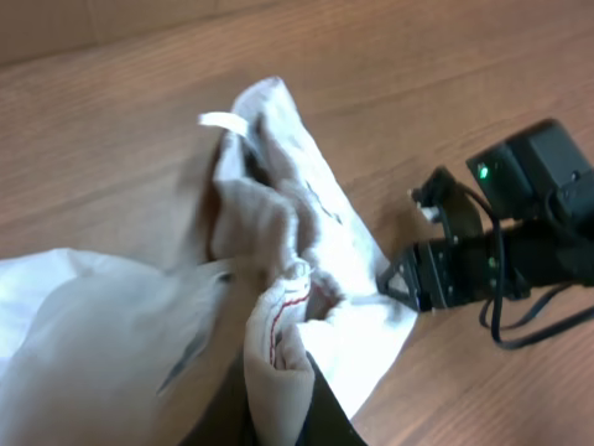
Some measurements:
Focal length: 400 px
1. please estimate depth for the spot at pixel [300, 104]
51 cm
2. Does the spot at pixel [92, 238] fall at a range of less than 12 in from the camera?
no
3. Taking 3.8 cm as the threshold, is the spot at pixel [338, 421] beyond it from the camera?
yes
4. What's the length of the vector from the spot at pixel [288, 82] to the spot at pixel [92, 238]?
30 cm
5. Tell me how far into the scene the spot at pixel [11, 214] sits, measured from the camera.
39 cm
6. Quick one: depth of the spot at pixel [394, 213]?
51 cm
